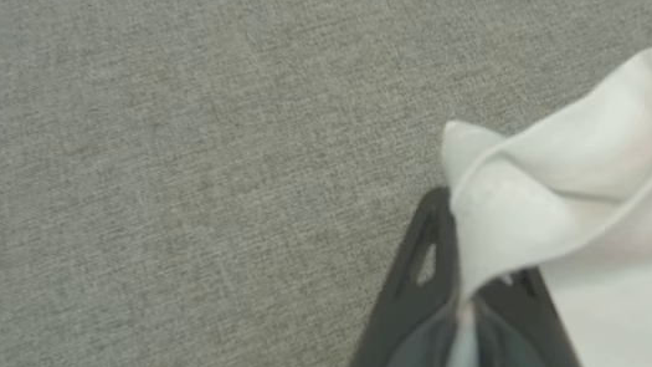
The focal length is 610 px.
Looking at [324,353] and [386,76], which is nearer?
[324,353]

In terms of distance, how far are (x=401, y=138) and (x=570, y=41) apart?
0.06m

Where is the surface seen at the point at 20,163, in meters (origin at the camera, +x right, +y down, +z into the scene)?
(-0.080, -0.005, 0.179)

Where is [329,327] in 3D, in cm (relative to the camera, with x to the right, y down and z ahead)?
(0.2, 3.5, 15.0)

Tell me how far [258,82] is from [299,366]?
3.20 inches

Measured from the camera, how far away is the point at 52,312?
160mm

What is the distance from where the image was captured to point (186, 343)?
153 mm

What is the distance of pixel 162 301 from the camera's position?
0.16m

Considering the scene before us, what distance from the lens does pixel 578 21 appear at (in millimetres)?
179

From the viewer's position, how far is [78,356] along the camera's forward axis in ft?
0.51

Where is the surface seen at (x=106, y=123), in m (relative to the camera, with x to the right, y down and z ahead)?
(-0.059, -0.017, 0.181)

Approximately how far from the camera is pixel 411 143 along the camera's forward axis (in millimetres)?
167

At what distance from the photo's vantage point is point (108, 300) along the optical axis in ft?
0.52

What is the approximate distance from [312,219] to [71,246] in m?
0.06

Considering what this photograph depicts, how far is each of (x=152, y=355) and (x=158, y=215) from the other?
3.5cm

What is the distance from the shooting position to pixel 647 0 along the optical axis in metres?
0.18

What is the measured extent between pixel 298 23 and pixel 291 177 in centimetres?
5.3

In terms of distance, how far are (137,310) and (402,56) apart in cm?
10.0

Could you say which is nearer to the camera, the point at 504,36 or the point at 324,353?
the point at 324,353

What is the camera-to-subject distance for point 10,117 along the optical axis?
0.19m
